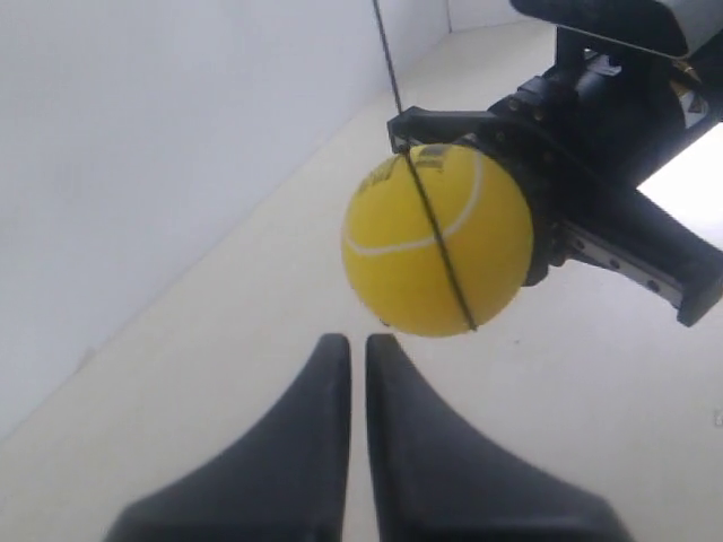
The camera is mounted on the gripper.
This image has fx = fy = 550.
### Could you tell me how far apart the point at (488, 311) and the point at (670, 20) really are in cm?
10.9 centimeters

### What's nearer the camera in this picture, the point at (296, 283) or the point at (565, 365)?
the point at (565, 365)

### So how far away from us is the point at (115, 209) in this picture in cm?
49.2 centimeters

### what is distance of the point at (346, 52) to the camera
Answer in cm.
77.5 centimeters

